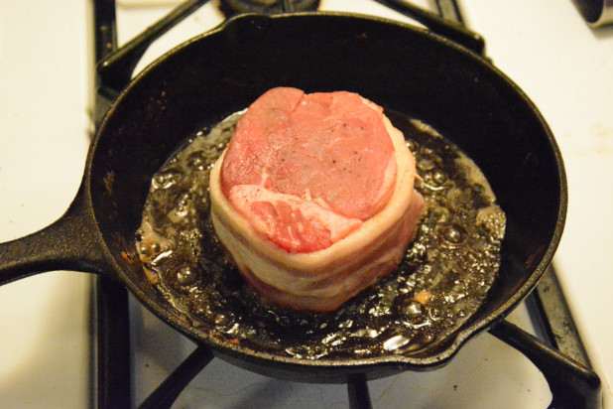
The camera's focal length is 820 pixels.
delta depth the spot at (250,143) vs the pan rim located at (359,361)? Answer in meters. Leave out the unit.
0.079
Give me the direct distance from the bacon wrap around steak located at (314,198) to the spot at (217,128). Answer in meters. Leave out the unit.
0.109
Depth to the bacon wrap around steak located at (314,198), please. Answer in meters. Leave out the unit.
0.394
Is the spot at (474,80) more distant from the camera than 0.99 m? Write 1 for yes and 0 for no.
0
How much distance separates the camera from the spot at (217,128)? Answer in meters. Leave out the unit.
0.478
